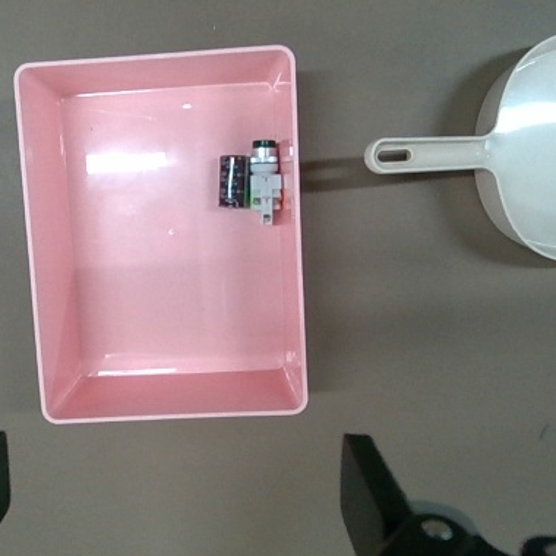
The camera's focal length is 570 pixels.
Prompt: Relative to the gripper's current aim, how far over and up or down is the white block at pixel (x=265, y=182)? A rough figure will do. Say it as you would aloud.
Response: Six centimetres right and ten centimetres up.

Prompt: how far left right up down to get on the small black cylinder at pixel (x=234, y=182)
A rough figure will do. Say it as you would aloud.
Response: Three centimetres right and ten centimetres up.

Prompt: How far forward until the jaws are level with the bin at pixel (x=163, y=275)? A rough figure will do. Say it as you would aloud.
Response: Forty-four centimetres.

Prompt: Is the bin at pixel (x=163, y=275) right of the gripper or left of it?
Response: Left.

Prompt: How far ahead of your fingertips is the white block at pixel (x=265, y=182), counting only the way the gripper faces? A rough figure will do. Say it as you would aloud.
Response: Thirty-nine centimetres.

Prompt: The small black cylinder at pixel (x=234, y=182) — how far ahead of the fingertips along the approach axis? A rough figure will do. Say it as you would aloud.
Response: Forty-one centimetres.

